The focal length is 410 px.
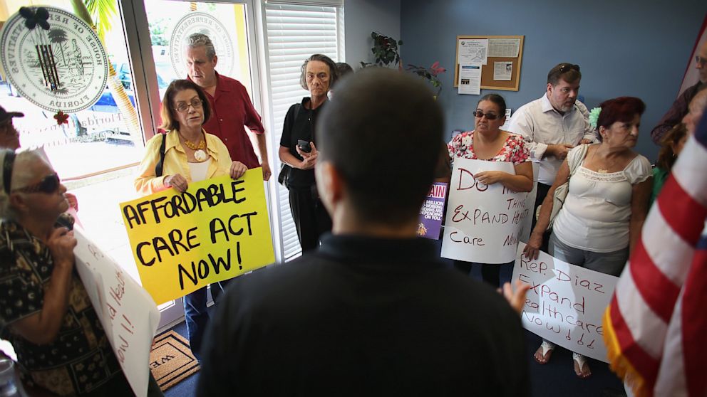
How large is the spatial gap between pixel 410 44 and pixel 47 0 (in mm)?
2973

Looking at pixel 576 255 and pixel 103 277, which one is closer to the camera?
pixel 103 277

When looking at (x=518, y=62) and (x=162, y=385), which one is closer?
(x=162, y=385)

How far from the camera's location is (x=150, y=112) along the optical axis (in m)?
2.31

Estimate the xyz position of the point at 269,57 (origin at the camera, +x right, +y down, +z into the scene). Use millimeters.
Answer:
(-594, -995, 2895)

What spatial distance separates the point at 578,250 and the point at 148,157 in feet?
7.08

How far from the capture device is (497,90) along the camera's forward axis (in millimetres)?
3652

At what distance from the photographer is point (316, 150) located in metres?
2.39

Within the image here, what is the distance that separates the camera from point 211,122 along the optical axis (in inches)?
90.1

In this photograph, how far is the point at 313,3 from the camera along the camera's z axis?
122 inches

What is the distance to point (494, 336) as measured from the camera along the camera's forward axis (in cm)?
61

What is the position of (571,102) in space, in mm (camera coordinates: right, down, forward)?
(1392, -611, 2621)

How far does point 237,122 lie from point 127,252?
1.05 meters

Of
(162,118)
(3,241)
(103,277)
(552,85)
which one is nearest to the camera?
(3,241)

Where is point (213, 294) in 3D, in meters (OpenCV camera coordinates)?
(-0.83, 0.58, 2.45)

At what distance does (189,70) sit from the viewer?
226cm

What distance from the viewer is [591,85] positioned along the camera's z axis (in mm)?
3209

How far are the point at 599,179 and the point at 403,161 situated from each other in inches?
69.1

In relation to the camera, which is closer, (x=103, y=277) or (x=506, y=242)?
(x=103, y=277)

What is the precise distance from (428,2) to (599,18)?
56.5 inches

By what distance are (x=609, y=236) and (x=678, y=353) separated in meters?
1.27

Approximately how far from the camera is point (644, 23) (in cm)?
294

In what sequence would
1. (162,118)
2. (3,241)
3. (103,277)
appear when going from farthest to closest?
(162,118) > (103,277) > (3,241)
